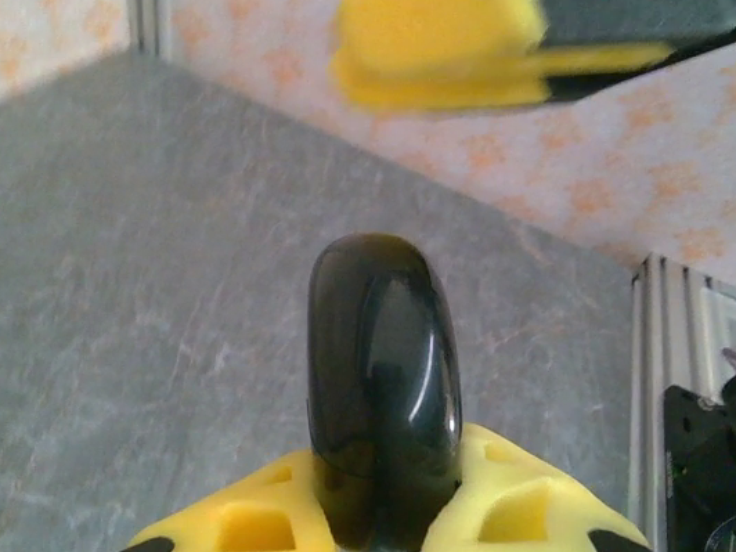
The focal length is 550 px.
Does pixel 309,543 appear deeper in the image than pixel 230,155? Nope
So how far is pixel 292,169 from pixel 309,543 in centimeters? 57.8cm
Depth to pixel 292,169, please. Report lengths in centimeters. 61.5cm
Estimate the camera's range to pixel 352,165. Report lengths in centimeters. 65.0cm
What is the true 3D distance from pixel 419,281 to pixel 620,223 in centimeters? 67.2cm
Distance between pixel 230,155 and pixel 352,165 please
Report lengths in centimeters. 14.2cm
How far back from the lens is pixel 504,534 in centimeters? 6.8cm
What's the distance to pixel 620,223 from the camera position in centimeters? 67.0cm
